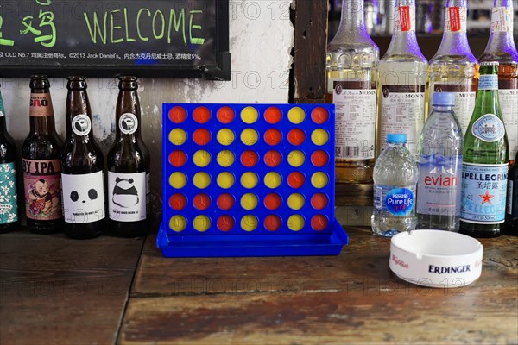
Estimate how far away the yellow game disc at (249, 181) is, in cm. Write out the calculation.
Opposite edges: (240, 180), (258, 180)
True span: about 3.5 cm
Apparent span = 258 - 240 = 18 px
Focal length: about 580 px
Distance from the camera = focal length * true span / apparent span = 580 * 3.5 / 18 = 112.8 cm
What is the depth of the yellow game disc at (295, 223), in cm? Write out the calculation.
Opposite edges: (296, 214), (296, 231)
True span: about 3.4 cm
Apparent span = 231 - 214 = 17 px
Distance from the camera = focal length * true span / apparent span = 580 * 3.4 / 17 = 116.0 cm
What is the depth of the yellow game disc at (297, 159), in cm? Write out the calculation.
Opposite edges: (287, 158), (305, 158)
True span: about 3.5 cm
Apparent span = 305 - 287 = 18 px
Distance from the camera = focal length * true span / apparent span = 580 * 3.5 / 18 = 112.8 cm
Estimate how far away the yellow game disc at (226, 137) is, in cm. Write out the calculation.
Opposite edges: (216, 136), (234, 136)
True span: about 3.5 cm
Apparent span = 234 - 216 = 18 px
Distance from the camera = focal length * true span / apparent span = 580 * 3.5 / 18 = 112.8 cm
